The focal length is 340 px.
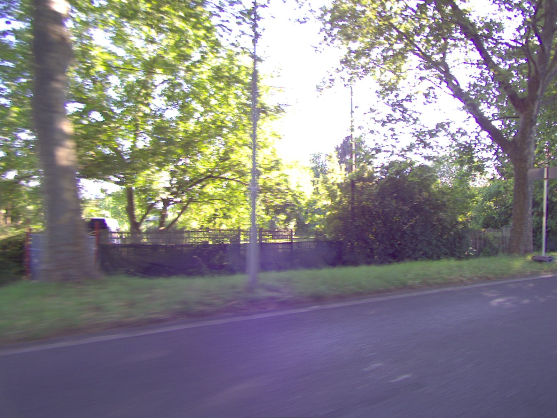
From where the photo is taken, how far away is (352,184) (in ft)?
55.1

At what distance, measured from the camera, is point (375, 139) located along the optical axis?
1377cm

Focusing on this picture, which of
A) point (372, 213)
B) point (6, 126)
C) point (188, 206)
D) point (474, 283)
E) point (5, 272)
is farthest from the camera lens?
point (188, 206)

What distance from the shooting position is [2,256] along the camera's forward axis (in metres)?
14.8

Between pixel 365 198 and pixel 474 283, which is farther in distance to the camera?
pixel 365 198

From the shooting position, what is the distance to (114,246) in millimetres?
12782

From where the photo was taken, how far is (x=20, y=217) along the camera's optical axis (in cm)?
1726

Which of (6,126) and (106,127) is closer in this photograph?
(6,126)

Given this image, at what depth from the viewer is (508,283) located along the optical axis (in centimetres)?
719

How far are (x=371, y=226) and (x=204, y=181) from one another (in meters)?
8.64

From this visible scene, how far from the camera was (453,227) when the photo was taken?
63.7 feet

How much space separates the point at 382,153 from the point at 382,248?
208 inches

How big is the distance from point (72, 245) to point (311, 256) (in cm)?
1163

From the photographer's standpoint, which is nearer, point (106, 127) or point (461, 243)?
point (106, 127)

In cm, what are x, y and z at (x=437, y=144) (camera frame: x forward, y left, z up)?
(1543, -725, 282)

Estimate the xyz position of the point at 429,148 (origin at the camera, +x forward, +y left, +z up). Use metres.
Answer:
(15.21, -6.78, 2.62)

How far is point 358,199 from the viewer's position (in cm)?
1612

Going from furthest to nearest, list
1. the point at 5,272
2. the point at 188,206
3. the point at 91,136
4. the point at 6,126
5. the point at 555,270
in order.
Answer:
the point at 188,206
the point at 5,272
the point at 6,126
the point at 91,136
the point at 555,270

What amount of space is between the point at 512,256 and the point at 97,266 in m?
11.6

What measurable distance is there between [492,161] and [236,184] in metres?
13.4

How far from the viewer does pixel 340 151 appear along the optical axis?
6632 centimetres

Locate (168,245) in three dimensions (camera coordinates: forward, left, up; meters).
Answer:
(13.51, 4.28, -1.37)

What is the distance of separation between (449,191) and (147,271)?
15142mm
